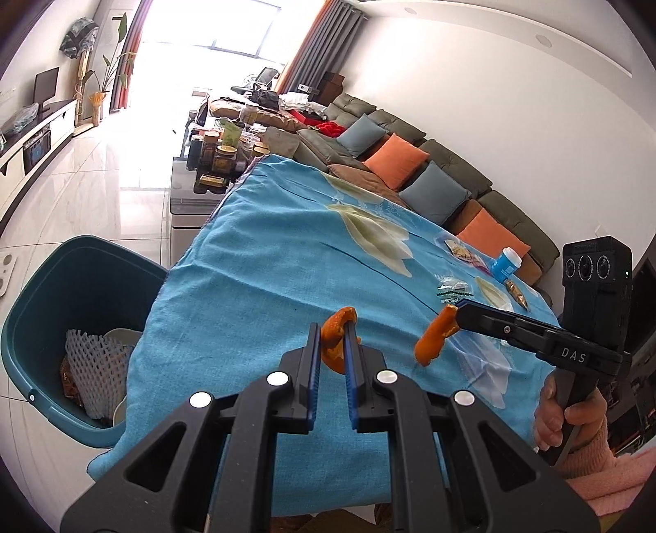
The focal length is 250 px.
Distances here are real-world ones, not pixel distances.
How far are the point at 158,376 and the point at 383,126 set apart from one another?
253.7 cm

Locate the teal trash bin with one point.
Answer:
(49, 287)

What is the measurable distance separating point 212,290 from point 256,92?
314.4 centimetres

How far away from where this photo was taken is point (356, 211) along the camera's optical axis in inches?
15.54

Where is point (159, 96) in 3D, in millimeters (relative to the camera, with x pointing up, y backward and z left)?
(2655, -2621, 2709)

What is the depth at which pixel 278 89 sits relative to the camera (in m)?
2.882

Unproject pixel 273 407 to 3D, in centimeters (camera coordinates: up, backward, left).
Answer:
(-4.4, -6.7, 1.7)

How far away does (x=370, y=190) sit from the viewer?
5.165 feet

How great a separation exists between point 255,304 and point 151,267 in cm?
14.1

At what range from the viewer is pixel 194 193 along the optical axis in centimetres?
78.8

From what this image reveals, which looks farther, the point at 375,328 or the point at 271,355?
the point at 375,328

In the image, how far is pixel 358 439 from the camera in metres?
0.136

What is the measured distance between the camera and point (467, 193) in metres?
1.477

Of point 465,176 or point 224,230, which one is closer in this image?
point 224,230

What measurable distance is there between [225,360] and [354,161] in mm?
2073

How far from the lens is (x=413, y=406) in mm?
63

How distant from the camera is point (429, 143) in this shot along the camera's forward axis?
185.5 centimetres

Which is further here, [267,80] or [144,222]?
[267,80]
